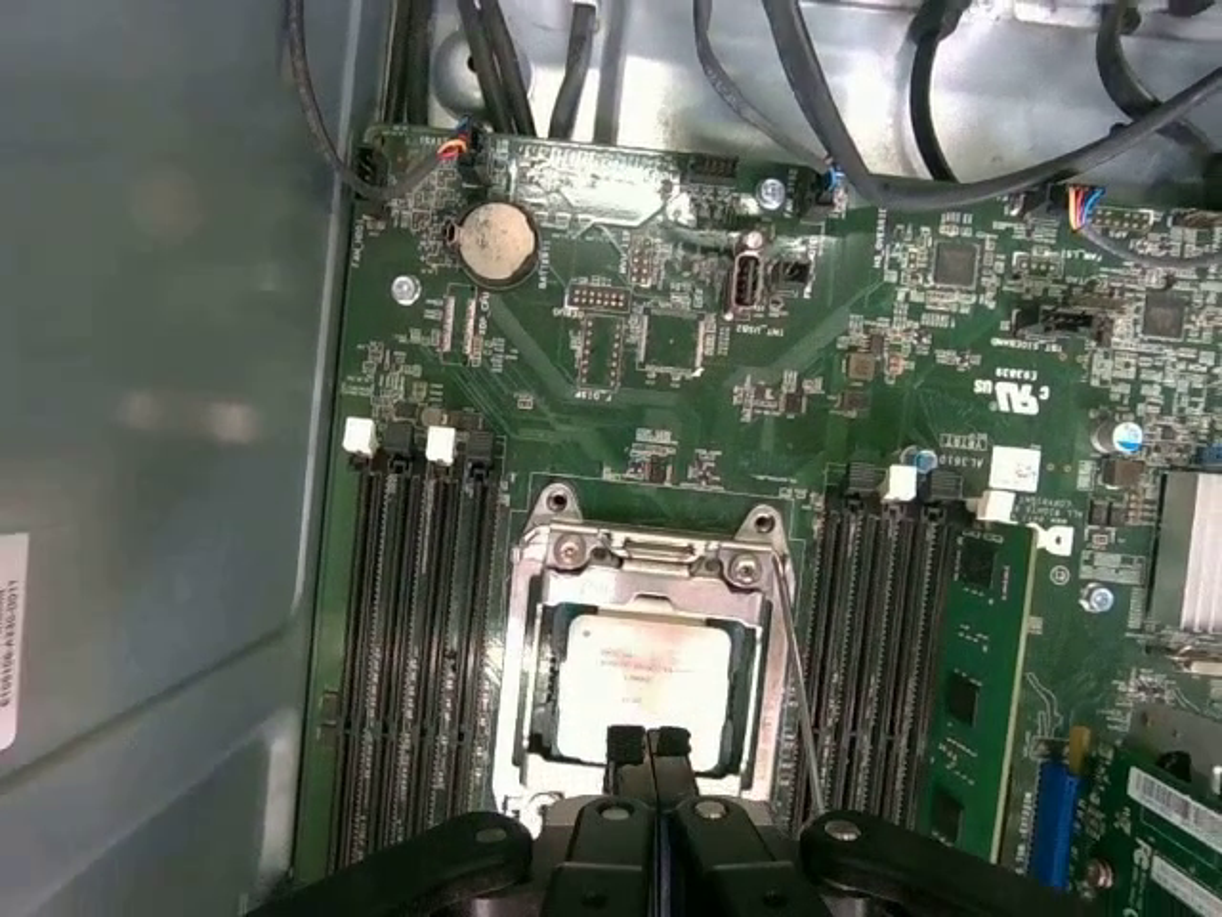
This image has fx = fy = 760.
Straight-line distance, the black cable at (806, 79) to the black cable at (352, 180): 10.5 centimeters.
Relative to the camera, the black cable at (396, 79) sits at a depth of 21.3 centimeters.
